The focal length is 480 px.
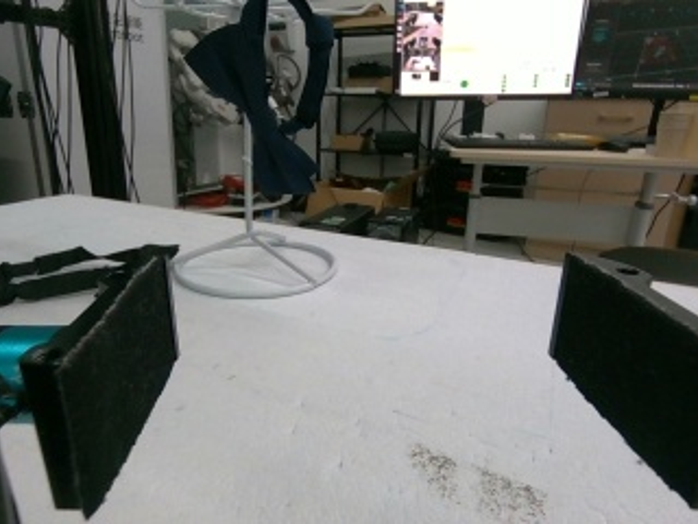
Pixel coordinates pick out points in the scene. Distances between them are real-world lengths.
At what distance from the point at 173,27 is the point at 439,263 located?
278.8 cm

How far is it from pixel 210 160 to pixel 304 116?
3.019 m

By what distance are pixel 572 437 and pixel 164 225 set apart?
0.445 meters

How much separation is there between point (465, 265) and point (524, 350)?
0.494 ft

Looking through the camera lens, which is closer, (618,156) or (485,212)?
(618,156)

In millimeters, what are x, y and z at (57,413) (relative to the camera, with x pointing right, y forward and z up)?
(-39, 60, -20)

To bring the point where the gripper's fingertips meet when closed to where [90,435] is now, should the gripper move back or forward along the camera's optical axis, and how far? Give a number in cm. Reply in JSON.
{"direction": "back", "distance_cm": 4.7}

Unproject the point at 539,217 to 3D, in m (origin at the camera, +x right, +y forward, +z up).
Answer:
(0.727, 1.873, 0.172)

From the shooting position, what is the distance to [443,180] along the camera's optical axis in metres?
2.876

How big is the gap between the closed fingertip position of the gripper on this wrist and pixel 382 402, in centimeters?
13.1

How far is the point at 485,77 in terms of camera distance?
1.672 meters

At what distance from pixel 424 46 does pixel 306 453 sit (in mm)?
1711

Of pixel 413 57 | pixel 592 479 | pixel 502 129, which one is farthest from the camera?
pixel 502 129

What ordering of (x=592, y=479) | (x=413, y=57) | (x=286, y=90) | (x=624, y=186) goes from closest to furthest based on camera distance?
(x=592, y=479), (x=413, y=57), (x=624, y=186), (x=286, y=90)

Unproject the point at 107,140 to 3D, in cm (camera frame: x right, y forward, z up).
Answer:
(-74.7, 141.1, 37.5)

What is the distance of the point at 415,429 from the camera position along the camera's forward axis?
0.211m

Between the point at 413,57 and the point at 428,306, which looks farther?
the point at 413,57

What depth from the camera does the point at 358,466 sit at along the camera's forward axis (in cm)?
18.7

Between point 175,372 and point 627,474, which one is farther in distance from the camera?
point 175,372

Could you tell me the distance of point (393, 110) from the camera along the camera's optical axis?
3313 millimetres

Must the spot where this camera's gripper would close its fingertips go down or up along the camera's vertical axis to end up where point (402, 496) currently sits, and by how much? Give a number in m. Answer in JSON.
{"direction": "down", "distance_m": 0.079}

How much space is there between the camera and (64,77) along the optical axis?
1580 millimetres

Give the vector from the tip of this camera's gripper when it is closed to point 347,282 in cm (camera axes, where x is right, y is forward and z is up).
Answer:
(-0.2, 26.1, -1.0)

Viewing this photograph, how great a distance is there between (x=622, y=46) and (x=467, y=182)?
1259mm

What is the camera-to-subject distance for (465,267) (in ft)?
1.365

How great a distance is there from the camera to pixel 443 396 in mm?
235

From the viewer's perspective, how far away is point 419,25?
164.5 centimetres
